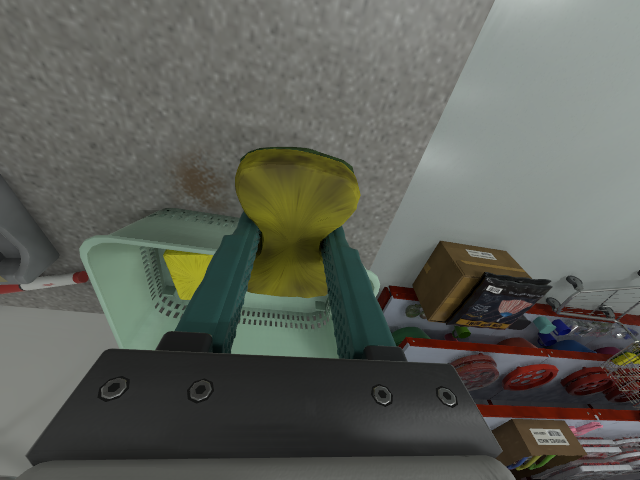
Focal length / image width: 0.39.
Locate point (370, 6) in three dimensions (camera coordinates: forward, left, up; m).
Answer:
(0.224, -0.043, 0.198)

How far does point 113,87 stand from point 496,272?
162.5 cm

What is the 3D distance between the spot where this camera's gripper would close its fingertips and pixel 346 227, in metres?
0.205

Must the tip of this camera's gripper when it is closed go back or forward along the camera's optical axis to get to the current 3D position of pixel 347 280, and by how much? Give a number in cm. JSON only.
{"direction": "back", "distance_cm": 5.9}

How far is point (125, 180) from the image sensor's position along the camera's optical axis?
307mm

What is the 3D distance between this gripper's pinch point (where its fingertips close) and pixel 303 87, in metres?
0.167

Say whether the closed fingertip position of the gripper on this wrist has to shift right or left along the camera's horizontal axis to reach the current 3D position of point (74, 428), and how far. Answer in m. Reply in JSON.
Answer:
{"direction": "left", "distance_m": 0.022}

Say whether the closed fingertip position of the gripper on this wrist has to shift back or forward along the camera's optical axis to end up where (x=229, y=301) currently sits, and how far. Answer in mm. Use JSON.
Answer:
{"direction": "back", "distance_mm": 79}

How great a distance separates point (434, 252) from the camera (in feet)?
5.119

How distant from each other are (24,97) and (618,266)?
272.2 centimetres

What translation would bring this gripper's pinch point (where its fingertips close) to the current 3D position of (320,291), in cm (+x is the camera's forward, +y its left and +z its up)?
(0.7, -1.8, -4.3)

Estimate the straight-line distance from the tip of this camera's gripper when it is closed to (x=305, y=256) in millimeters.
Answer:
24

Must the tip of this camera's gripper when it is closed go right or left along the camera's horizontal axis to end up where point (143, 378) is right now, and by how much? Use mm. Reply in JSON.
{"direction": "left", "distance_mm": 17}

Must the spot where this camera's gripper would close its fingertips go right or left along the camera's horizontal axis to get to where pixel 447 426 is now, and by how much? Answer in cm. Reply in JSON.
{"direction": "right", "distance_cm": 4.3}

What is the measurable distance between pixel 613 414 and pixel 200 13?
2206 mm

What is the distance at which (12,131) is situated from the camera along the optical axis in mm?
269

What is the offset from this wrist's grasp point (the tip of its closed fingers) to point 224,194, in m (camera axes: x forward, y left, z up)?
(0.157, 0.100, 0.047)

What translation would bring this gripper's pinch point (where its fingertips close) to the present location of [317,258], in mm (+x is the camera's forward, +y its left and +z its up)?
(-12, -16, -20)

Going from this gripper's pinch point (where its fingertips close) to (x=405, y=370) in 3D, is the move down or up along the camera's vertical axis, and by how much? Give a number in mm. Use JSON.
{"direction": "down", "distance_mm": 40}

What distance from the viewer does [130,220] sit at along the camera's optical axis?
1.116 ft
